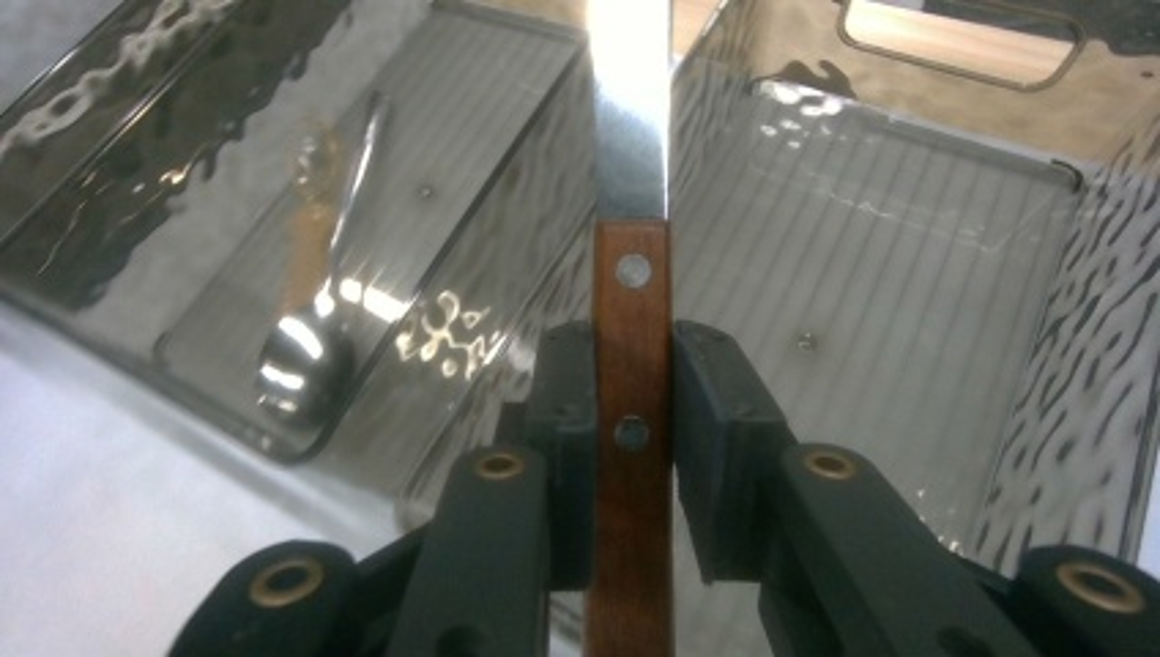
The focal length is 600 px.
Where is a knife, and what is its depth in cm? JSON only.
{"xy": [616, 305], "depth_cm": 8.6}
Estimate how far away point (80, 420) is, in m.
0.26
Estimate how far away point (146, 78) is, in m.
0.27
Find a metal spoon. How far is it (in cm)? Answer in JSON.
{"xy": [307, 349], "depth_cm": 25.0}
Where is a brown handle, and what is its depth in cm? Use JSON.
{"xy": [630, 595], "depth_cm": 8.4}
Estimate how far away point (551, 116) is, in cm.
21.0
